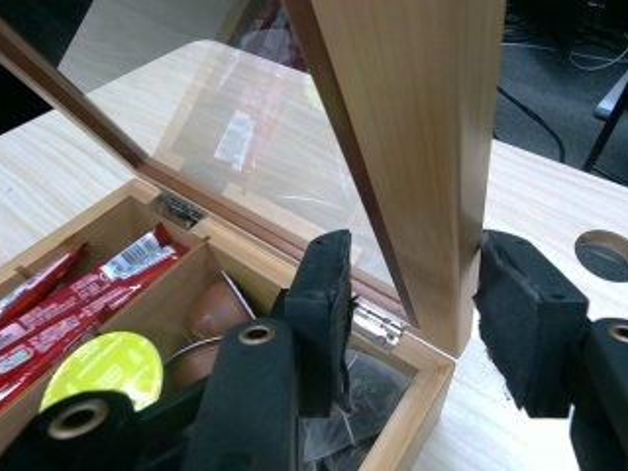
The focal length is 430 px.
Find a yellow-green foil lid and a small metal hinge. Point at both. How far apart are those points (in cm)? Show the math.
Yellow-green foil lid: at (114, 364), depth: about 18.6 cm
Small metal hinge: at (379, 328), depth: about 20.1 cm
Difference across the image: about 11.7 cm
Depth difference = 20.1 - 18.6 = 1.5 cm
Straight-line distance = sqrt(difference across the image^2 + depth difference^2) = sqrt(11.7^2 + 1.5^2) = 11.8 cm
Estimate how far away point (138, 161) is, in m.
0.245
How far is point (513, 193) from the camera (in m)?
0.365
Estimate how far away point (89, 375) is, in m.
0.184
